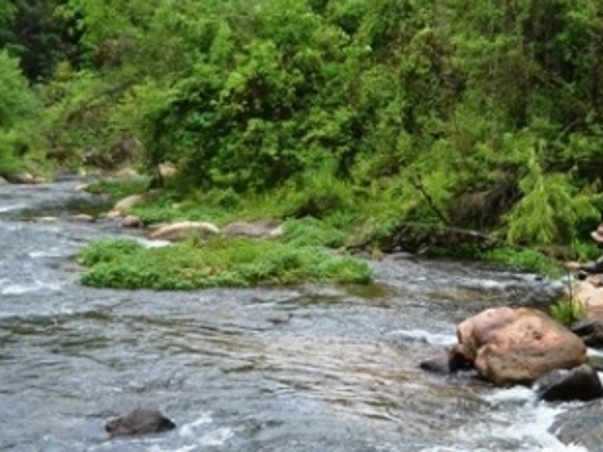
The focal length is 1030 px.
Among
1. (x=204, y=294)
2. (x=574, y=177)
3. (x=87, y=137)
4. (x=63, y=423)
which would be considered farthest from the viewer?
(x=87, y=137)

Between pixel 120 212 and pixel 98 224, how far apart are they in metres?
2.07

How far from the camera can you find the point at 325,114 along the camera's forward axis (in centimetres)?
2977

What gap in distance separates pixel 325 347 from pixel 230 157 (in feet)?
54.6

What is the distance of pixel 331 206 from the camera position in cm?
2750

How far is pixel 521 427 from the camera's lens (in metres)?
11.2

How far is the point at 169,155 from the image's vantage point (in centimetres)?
3252

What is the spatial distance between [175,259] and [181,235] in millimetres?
4277

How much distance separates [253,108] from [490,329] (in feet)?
60.1

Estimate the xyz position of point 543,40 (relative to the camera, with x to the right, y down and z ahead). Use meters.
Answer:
(6.02, -4.62, 25.83)

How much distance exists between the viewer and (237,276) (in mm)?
19829

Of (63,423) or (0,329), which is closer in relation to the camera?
(63,423)

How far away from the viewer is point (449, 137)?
25.2m

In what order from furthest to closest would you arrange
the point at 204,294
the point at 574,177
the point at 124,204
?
the point at 124,204 > the point at 574,177 > the point at 204,294

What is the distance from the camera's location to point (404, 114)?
2809 cm

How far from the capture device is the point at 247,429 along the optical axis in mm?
10999

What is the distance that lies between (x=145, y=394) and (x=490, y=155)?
13.5 meters

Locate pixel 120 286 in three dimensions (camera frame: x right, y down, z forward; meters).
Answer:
(-3.36, 1.14, 19.30)

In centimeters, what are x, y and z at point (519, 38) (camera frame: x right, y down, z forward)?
(530, -454, 2517)

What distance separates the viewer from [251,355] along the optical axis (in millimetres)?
14276

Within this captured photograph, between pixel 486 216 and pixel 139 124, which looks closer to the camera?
pixel 486 216

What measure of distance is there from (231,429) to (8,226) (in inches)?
710

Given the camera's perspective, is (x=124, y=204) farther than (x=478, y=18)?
Yes
